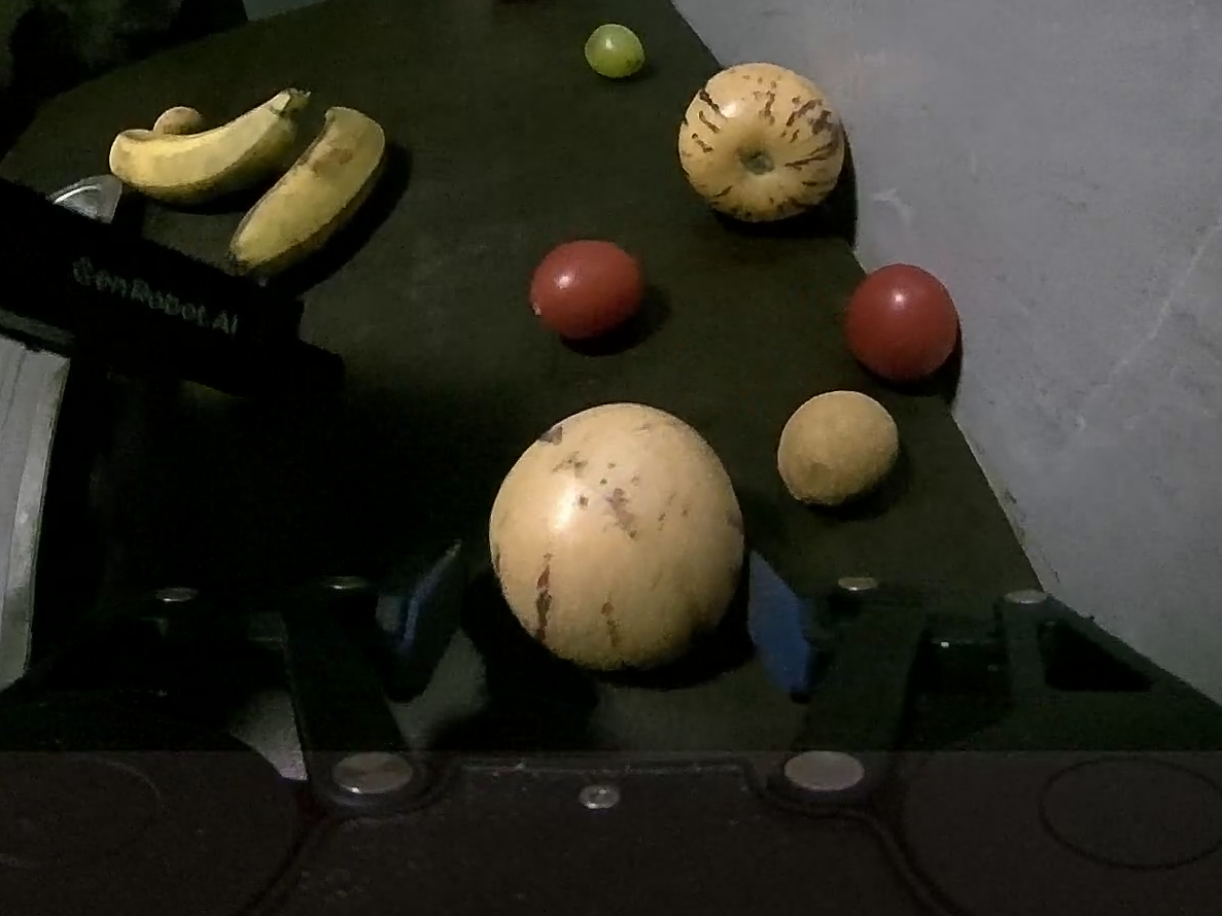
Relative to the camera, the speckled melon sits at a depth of 5.2 inches.
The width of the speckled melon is 1.9 inches.
